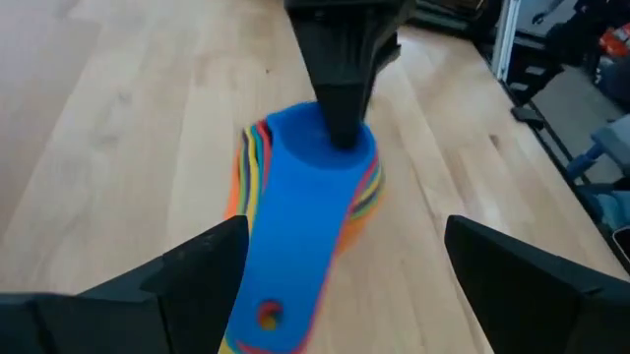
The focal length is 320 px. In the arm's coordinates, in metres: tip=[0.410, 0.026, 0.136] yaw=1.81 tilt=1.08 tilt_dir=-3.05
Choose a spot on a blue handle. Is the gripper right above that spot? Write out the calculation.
Blue handle: pixel (294, 257)
Going straight down, the gripper lands at: (336, 251)
Error right in the picture ~ -0.015 m
Error up in the picture ~ -0.003 m
Picture right, in the arm's axes = (cos(yaw), sin(yaw)) = (cos(1.81), sin(1.81)) = (-0.237, 0.972)
Picture up, in the arm's axes = (-sin(yaw), cos(yaw)) = (-0.972, -0.237)
Move = error right * picture right + error up * picture up = -0.015 * (-0.237, 0.972) + (-0.003) * (-0.972, -0.237) = (0.006, -0.014) m
New position = tip + move = (0.410, 0.026) + (0.006, -0.014) = (0.416, 0.012) m
Length of the move = sqrt(0.006**2 + (-0.014)**2) = 0.015 m
Lined up (within 0.02 m)? 0.015 < 0.02, so yes
